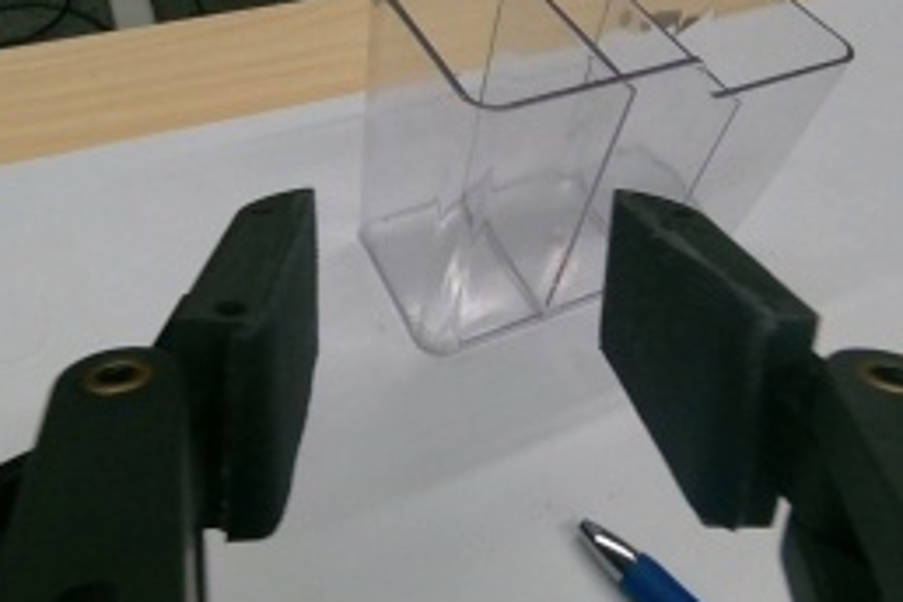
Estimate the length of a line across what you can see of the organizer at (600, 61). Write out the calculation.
Actual size ≈ 13.6 cm
Opposite edges: (364, 165), (827, 89)
Size in pixels = sqrt((827 - 364)^2 + (165 - 89)^2) = 469 px
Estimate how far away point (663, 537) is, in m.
0.210
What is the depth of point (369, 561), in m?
0.199
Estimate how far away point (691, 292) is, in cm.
8.8
